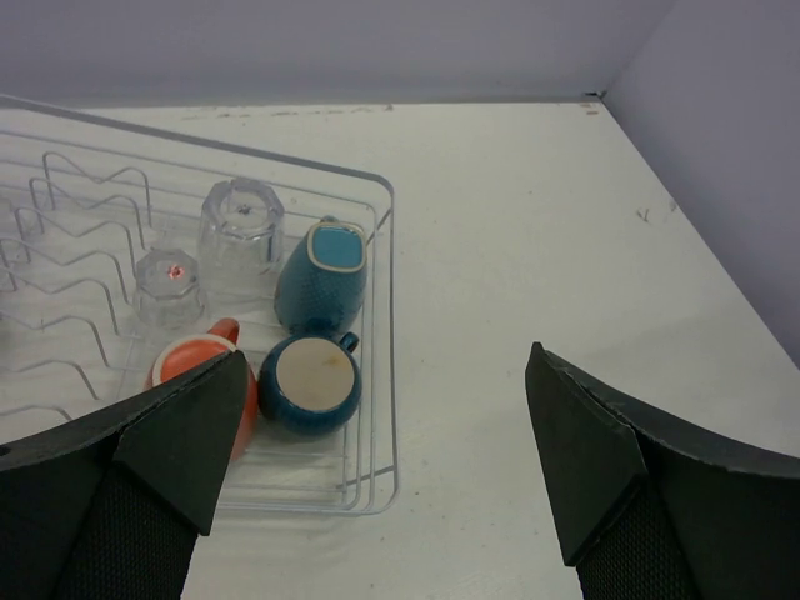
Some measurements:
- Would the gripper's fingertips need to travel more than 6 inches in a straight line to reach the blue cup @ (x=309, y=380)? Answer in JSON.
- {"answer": true}
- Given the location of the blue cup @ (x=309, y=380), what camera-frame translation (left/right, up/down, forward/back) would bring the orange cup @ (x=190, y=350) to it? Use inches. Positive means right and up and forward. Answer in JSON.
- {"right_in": 2.7, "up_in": -1.1, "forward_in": 2.1}
